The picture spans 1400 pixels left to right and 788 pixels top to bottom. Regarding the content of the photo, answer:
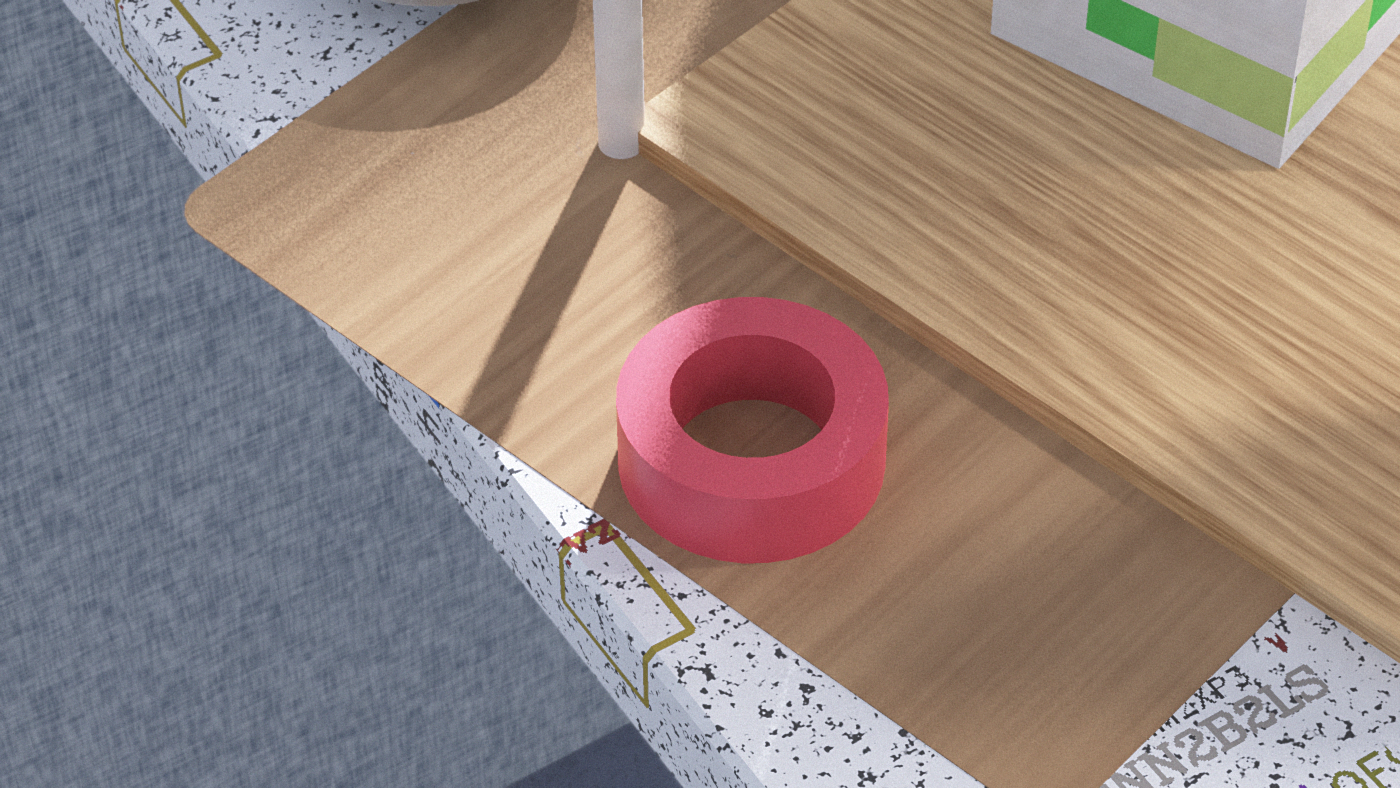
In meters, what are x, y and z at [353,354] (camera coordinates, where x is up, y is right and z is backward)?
(0.008, -0.073, -0.725)

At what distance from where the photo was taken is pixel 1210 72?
0.713 metres

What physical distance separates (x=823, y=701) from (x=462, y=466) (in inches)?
3.94

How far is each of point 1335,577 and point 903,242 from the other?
0.118 meters

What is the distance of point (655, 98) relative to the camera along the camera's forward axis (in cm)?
73.5

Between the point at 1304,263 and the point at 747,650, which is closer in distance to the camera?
the point at 747,650

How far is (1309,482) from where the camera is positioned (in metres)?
0.662

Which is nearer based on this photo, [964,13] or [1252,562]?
[1252,562]

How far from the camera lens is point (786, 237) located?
2.328ft

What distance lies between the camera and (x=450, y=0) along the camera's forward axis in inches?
29.37

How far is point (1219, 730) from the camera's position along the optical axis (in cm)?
63.0

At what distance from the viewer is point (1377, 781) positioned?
622mm

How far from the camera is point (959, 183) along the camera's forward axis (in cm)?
71.7

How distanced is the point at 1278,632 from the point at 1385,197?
11.5 cm

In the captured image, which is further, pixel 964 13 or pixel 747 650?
pixel 964 13

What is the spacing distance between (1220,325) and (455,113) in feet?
0.565

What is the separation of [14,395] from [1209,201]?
0.754m

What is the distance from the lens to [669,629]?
0.647 metres

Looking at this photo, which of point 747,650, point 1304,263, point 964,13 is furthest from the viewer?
point 964,13

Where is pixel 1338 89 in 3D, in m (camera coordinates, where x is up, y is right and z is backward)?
(0.065, 0.135, -0.728)

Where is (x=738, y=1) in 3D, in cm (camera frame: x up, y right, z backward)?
(8.8, 0.9, -76.6)

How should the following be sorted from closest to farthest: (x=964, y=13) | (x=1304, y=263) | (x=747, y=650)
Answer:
(x=747, y=650) → (x=1304, y=263) → (x=964, y=13)

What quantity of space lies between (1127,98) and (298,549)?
0.850 metres
